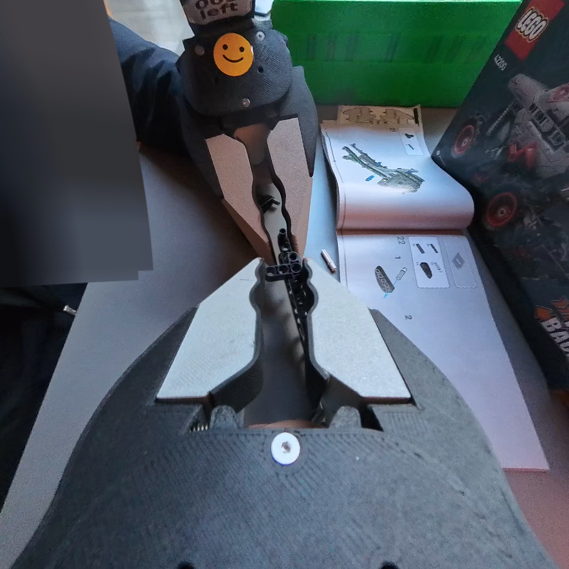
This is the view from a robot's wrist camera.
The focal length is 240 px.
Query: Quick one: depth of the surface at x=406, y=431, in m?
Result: 0.057 metres
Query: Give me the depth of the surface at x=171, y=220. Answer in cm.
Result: 25.4 centimetres
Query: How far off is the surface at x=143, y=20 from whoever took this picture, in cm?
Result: 205.9 centimetres
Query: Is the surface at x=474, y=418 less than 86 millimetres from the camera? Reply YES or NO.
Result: YES
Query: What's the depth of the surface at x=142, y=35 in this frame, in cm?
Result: 190.6 centimetres
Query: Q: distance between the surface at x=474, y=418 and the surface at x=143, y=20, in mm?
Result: 3309 millimetres
